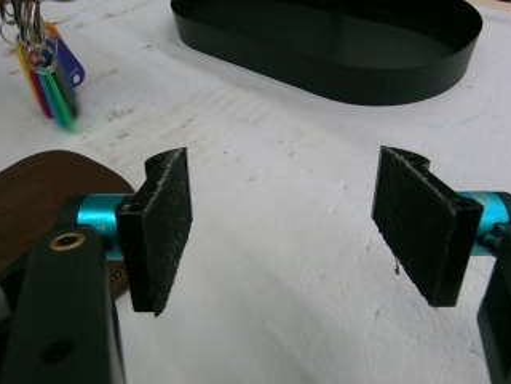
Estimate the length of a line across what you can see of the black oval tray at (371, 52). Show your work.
Actual size ≈ 21.9 cm
Opposite edges: (203, 52), (471, 52)
Size in pixels = 471 - 203 = 268 px
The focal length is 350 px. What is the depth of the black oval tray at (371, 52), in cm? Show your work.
Depth = focal length · actual size / size in pixels = 350 · 21.9 / 268 = 28.6 cm
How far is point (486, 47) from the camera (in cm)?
28.8
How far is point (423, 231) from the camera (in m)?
0.09
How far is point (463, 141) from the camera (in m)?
0.22
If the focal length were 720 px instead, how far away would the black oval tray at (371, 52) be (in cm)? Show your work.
Depth = focal length · actual size / size in pixels = 720 · 21.9 / 268 = 58.8 cm
